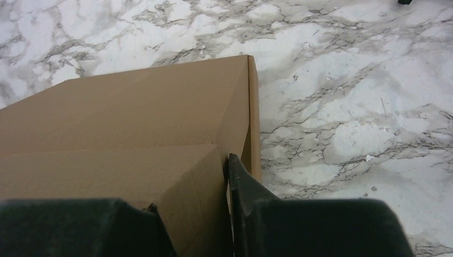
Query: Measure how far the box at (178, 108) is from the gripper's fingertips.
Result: 5.6 cm.
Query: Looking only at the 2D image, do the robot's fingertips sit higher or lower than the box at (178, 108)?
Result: Lower.
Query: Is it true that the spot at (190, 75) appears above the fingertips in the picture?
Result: Yes.
